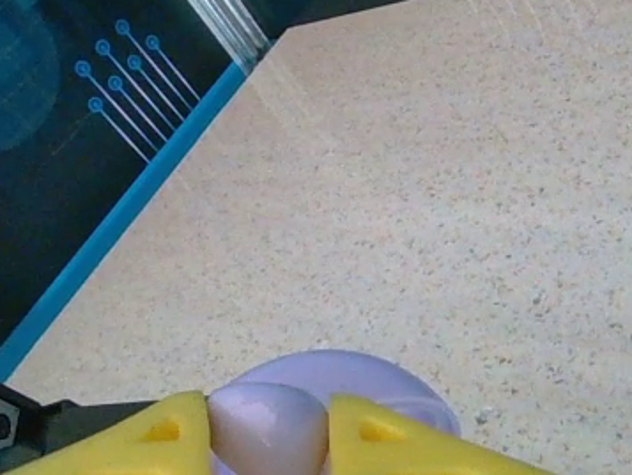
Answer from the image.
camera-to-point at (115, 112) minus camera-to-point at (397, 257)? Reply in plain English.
I'd say 12.9 in.
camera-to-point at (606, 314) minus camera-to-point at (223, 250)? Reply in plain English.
I'd say -9.1 in.
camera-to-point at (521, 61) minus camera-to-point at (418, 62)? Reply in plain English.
I'd say -3.3 in.
